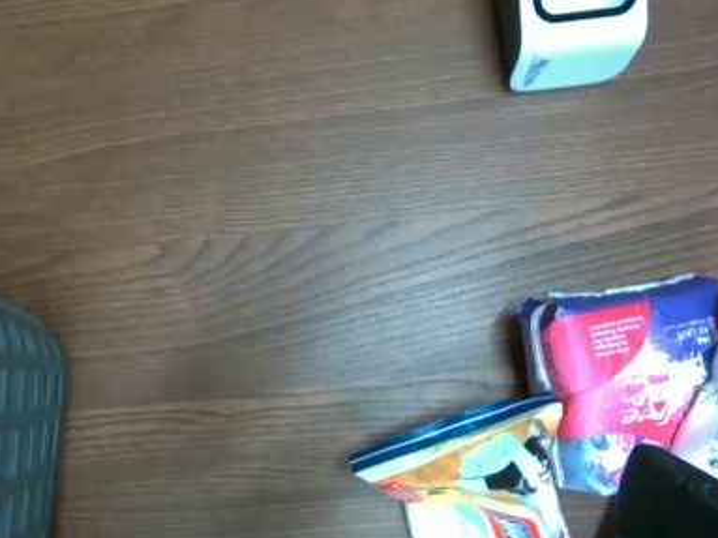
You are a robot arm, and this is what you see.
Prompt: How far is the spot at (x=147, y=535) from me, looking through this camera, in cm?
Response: Around 43.1 centimeters

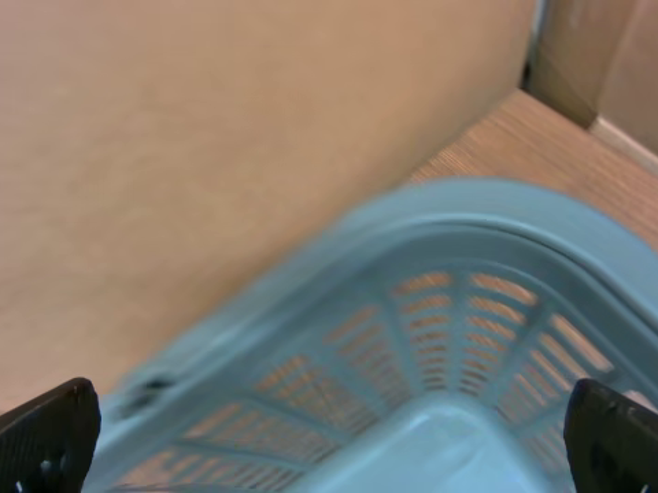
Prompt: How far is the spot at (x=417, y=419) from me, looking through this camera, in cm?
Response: Around 35.6 centimeters

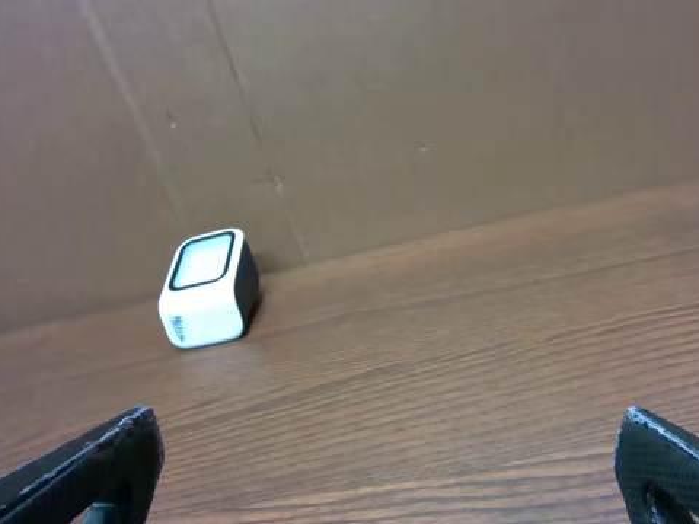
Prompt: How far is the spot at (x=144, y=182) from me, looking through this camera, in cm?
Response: Around 65.0 centimeters

